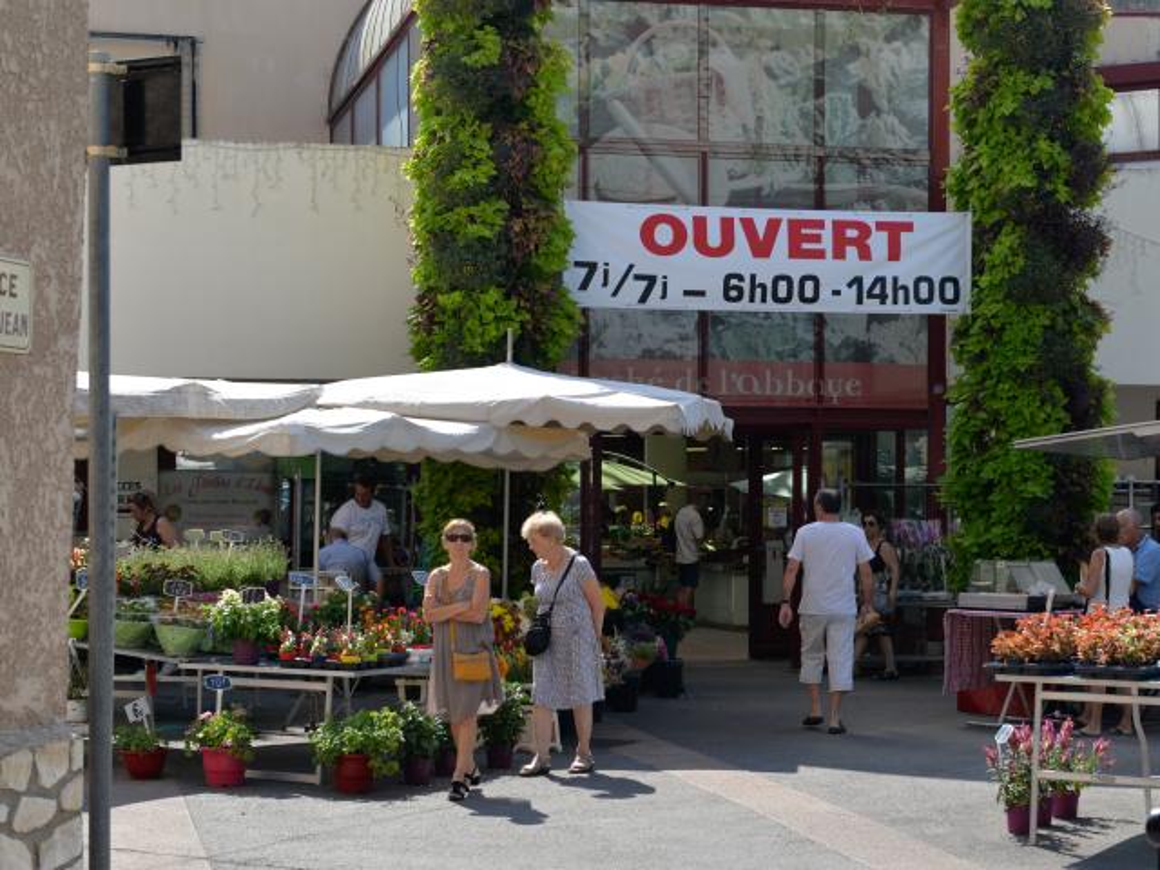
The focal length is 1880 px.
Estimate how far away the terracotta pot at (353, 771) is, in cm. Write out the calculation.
Endpoints: (353, 753), (353, 794)
True size: about 23.3 cm
Apparent size = 794 - 753 = 41 px
Distance from the camera = focal length * true size / apparent size = 1880 * 23.3 / 41 = 1068.4 cm
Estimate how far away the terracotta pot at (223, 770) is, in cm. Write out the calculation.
Endpoints: (201, 768), (246, 768)
True size: about 25.4 cm
Apparent size = 246 - 201 = 45 px
Distance from the camera = focal length * true size / apparent size = 1880 * 25.4 / 45 = 1061.2 cm
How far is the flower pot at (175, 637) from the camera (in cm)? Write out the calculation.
Endpoints: (153, 627), (204, 632)
True size: about 32.5 cm
Apparent size = sqrt((204 - 153)^2 + (632 - 627)^2) = 51 px
Distance from the camera = focal length * true size / apparent size = 1880 * 32.5 / 51 = 1198.0 cm
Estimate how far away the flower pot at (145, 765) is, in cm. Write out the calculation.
Endpoints: (121, 762), (165, 762)
True size: about 25.7 cm
Apparent size = 165 - 121 = 44 px
Distance from the camera = focal length * true size / apparent size = 1880 * 25.7 / 44 = 1098.1 cm
